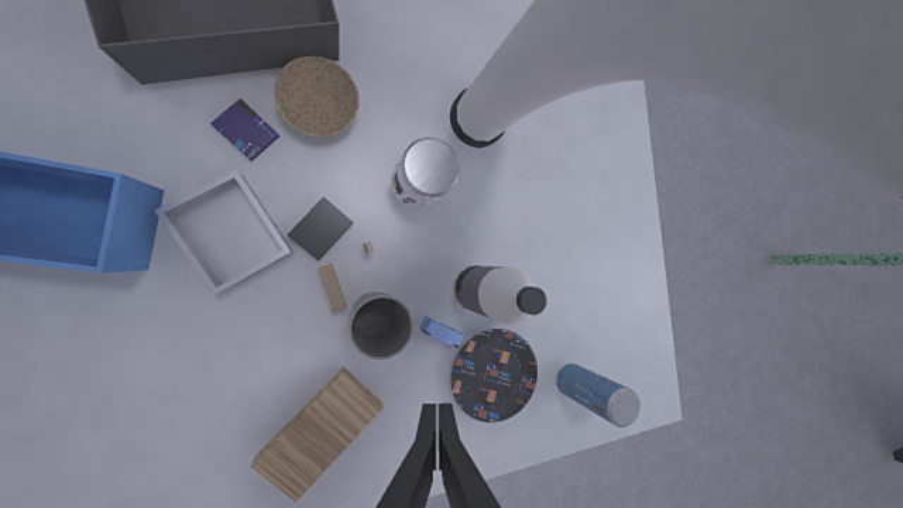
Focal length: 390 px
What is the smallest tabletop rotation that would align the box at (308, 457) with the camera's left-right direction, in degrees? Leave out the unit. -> 44
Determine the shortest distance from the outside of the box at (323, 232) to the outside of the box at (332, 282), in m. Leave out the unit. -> 0.008
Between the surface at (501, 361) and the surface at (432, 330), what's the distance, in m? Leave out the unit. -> 0.140
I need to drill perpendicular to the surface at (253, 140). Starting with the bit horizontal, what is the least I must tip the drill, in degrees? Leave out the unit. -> 90
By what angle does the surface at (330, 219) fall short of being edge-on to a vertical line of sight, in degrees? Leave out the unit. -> 90
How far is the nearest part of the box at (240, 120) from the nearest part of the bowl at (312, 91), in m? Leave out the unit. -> 0.027
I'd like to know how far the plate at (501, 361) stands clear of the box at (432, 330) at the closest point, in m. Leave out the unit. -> 0.014
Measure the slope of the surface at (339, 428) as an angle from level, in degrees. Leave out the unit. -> 0
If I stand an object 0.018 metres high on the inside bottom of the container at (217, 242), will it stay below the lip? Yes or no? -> Yes.
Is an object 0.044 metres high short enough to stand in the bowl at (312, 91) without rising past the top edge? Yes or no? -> No.
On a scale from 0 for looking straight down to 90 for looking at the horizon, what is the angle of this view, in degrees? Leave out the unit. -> 16
